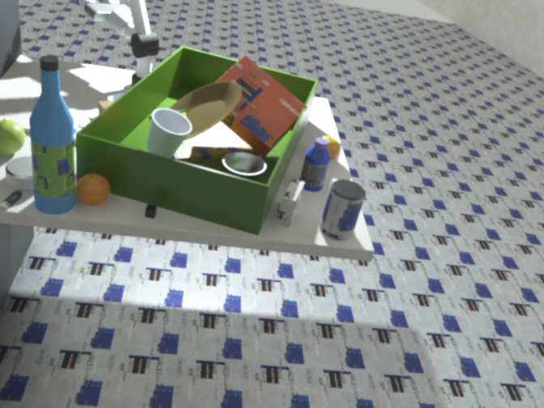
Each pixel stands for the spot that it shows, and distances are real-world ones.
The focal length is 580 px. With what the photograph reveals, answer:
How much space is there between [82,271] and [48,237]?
22.3 centimetres

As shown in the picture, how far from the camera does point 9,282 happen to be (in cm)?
183.9

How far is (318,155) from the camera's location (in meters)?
1.305

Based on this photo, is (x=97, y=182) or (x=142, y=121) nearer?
(x=97, y=182)

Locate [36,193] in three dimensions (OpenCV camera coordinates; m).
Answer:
(-0.449, -0.021, 1.101)

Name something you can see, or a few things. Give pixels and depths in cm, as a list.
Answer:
- box [291,203]: 118.4 cm
- bottle [316,166]: 131.3 cm
- can [342,210]: 116.5 cm
- plug [11,200]: 111.0 cm

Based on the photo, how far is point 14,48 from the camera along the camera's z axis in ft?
5.334

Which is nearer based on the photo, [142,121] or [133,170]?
[133,170]

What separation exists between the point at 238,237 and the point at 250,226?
0.110 feet

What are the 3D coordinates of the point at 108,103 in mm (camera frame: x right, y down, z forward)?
(-412, -254, 1455)

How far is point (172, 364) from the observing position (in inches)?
67.85

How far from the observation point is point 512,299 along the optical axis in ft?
7.430

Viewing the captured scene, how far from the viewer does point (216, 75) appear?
1.662 meters

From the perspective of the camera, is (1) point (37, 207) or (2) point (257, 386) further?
(2) point (257, 386)

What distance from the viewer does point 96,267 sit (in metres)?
2.006

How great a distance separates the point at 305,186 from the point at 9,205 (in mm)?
631

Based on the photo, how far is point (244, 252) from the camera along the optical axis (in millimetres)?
2216

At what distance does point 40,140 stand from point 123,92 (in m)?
0.557
